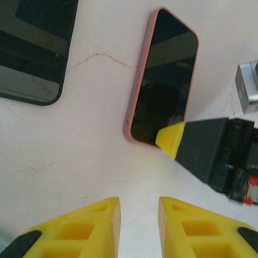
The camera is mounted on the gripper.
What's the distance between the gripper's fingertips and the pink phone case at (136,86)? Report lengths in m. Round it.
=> 0.14 m.
